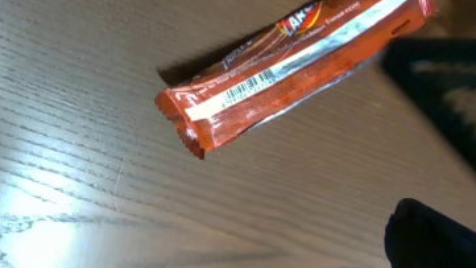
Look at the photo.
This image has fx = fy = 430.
What is the Euclidean distance from the gripper fingertips to the orange packet at pixel 317,44 (m)? Digits only.
0.176
